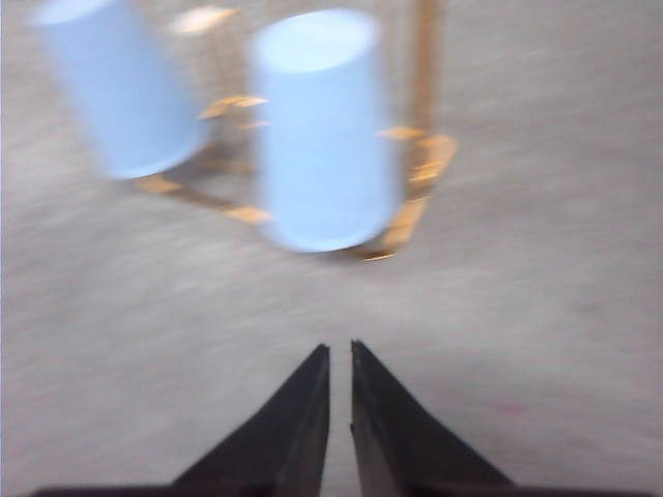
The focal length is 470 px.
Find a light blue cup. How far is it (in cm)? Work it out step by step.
Location: (135, 108)
Edges: (72, 101), (165, 57)
Size in the image = √((165 − 72)² + (101 − 57)²) = 103 px
True size ≈ 6.7 cm
Depth = focal length × true size ÷ size in the image = 470 × 6.7 ÷ 103 = 30.6 cm
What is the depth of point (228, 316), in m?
0.307
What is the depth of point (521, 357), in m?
0.267
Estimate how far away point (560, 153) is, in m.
0.365
